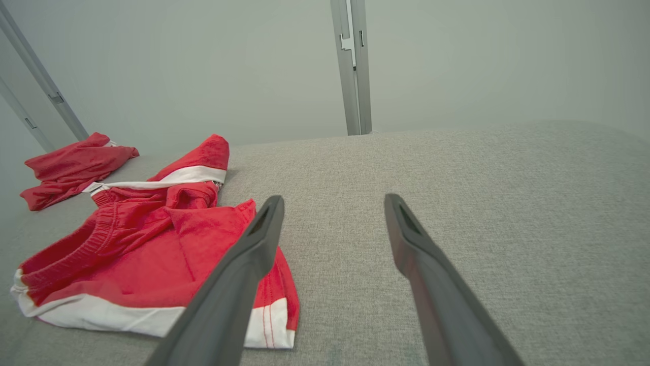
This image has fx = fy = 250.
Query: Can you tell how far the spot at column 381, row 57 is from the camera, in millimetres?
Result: Approx. 630 mm.
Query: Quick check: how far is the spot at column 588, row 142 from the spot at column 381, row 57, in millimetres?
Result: Approx. 458 mm.
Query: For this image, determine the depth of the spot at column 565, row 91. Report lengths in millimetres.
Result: Approx. 593 mm.
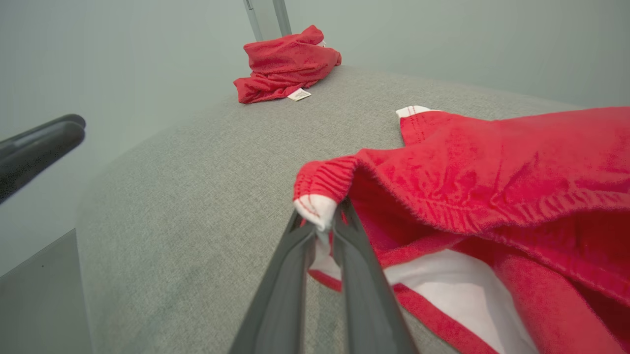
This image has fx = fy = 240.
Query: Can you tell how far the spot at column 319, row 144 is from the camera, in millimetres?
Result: Approx. 263 mm.
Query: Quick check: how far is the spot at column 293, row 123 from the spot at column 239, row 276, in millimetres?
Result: Approx. 196 mm.
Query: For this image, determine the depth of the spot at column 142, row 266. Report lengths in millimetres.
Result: Approx. 213 mm.
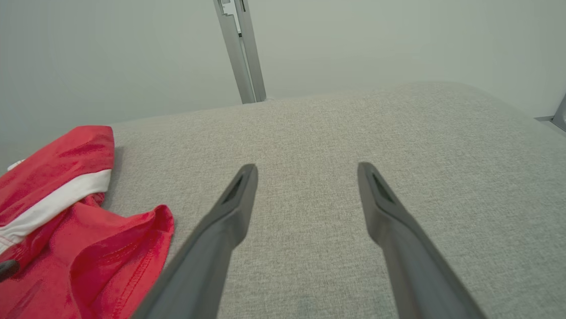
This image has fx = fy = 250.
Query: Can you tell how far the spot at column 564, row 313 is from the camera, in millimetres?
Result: Approx. 130 mm.
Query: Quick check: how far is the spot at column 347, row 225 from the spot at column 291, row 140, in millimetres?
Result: Approx. 134 mm.
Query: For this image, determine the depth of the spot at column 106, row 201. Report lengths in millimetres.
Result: Approx. 259 mm.
